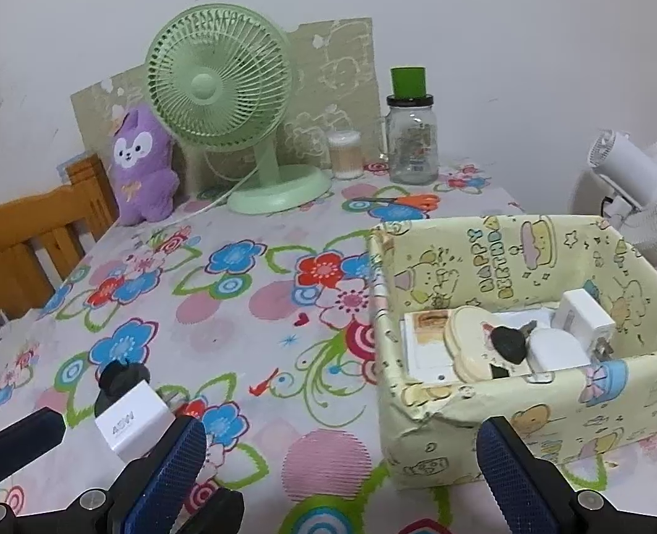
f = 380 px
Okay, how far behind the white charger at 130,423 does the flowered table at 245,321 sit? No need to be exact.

12 centimetres

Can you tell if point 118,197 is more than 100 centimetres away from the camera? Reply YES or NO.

NO

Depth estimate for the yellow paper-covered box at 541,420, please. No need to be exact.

14 centimetres

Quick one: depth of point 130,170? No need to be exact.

60 centimetres

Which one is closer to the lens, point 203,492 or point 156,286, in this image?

point 203,492

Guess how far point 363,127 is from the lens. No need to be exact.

68 centimetres

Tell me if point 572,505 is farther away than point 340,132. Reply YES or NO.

NO

